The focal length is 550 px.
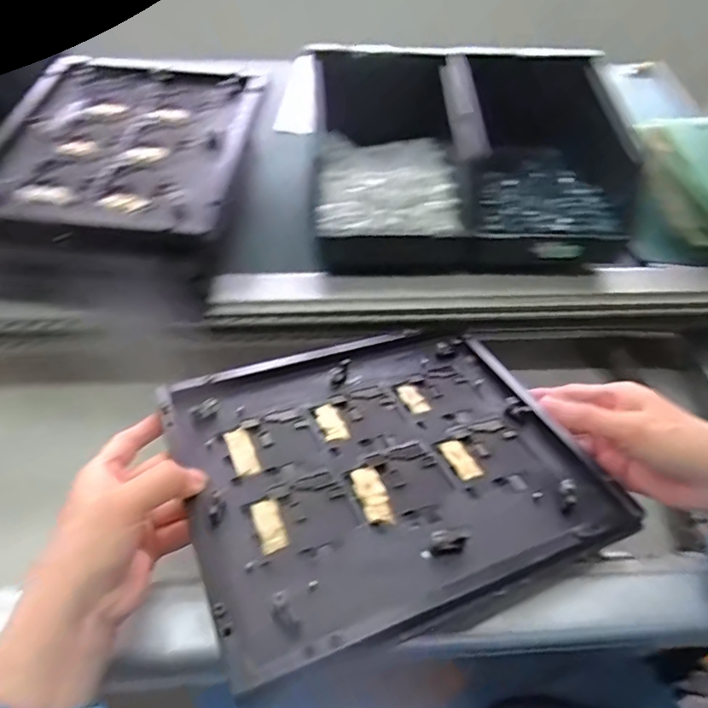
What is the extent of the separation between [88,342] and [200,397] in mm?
210

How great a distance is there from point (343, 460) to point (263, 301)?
214mm

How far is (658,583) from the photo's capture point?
36.7cm

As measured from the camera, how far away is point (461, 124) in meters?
0.526

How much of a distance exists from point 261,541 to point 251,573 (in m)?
0.022

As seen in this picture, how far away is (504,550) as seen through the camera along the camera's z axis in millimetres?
328

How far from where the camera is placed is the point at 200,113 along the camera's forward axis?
56.9 centimetres

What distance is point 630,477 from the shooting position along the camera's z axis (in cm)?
38.5

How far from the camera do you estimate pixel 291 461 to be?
38.0cm

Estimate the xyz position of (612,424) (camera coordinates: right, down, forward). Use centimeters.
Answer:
(17.2, 4.7, 36.3)

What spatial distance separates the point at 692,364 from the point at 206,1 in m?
0.982

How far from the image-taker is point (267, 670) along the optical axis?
0.881ft

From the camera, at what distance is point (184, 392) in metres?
0.411

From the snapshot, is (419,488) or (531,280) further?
(531,280)

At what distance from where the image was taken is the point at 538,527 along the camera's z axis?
34.5 cm

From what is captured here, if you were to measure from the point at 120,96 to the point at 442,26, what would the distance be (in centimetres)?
53.0

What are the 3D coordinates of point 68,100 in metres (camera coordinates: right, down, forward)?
(-0.302, -0.269, 0.579)

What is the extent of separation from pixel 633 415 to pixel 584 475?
0.174ft

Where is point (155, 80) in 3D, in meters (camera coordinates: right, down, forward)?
(-0.217, -0.299, 0.597)

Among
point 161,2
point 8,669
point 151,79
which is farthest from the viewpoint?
point 161,2

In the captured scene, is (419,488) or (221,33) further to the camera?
(221,33)

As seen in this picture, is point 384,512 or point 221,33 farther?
point 221,33

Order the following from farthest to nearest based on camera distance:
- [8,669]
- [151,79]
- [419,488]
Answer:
[151,79]
[419,488]
[8,669]
